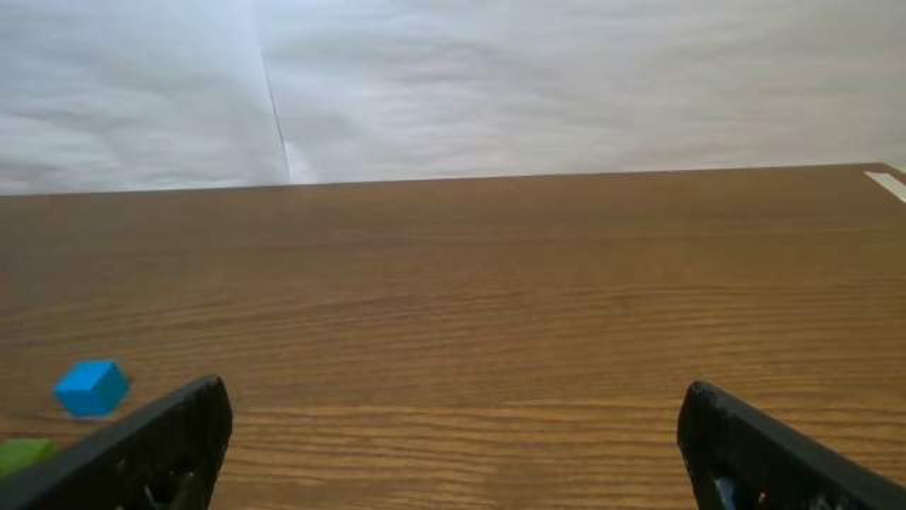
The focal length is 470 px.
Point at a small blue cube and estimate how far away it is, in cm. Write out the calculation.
Position in the image: (92, 388)
Endpoints: (72, 367), (113, 409)
Apparent size = √((113 - 72)² + (409 - 367)²) = 59 px
Actual size ≈ 4.1 cm
Distance from the camera = focal length × actual size / apparent size = 470 × 4.1 / 59 = 32.7 cm
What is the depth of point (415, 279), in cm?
43.8
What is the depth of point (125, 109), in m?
0.591
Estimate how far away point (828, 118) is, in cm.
58.1
